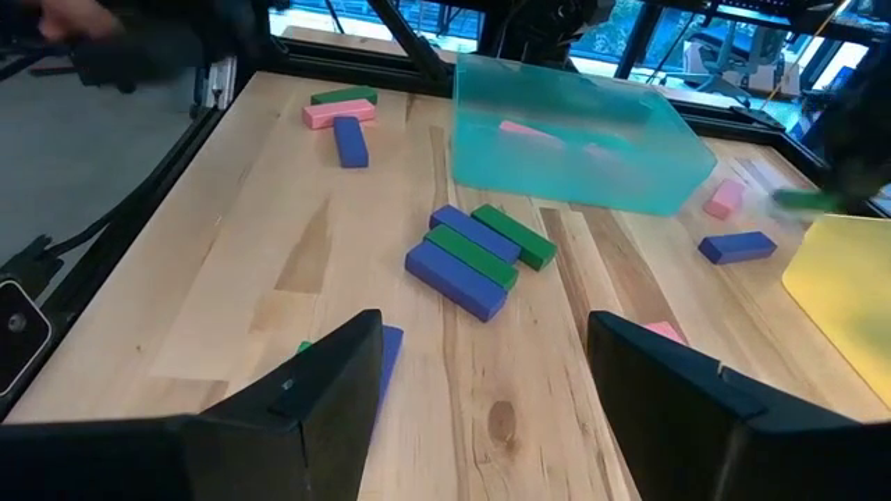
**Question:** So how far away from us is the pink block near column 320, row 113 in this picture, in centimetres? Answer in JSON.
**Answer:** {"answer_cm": 47.0}

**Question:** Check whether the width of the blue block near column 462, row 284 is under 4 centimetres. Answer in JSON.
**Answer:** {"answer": true}

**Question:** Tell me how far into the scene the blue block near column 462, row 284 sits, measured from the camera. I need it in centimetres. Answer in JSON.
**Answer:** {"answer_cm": 31.9}

